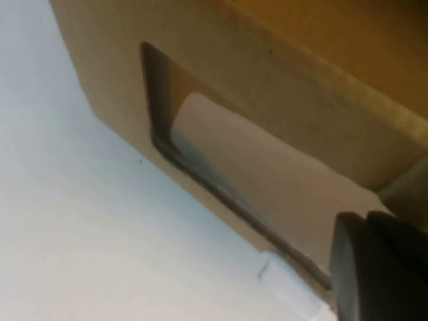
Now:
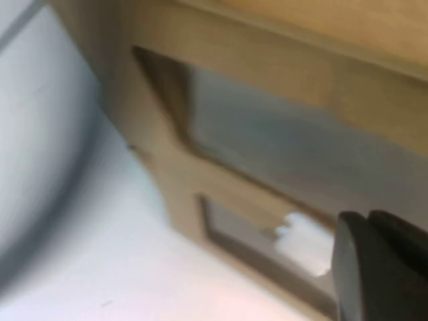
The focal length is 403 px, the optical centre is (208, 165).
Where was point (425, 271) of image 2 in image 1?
on the gripper
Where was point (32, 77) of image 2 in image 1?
out of view
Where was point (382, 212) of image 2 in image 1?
on the gripper
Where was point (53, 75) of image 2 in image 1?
out of view
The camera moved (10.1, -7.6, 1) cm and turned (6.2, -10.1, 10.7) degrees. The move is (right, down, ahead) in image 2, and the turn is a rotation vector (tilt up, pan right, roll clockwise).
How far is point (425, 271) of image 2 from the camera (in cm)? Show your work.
In image 1: it moves with the camera, so can't triangulate
Depth by eye: about 8.4 cm
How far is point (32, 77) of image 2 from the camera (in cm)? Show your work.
In image 1: out of view, so can't triangulate
Depth by eye: about 58.5 cm
